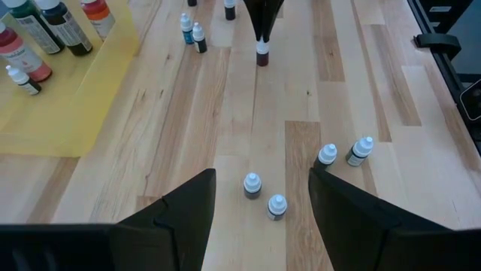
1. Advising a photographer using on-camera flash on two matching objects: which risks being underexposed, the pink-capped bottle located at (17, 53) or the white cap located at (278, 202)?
the pink-capped bottle
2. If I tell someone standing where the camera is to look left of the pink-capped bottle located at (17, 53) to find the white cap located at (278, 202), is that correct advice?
no
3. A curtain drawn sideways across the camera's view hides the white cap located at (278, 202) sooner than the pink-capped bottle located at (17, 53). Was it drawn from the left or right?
right
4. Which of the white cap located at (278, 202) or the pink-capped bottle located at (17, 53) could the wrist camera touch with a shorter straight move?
the white cap
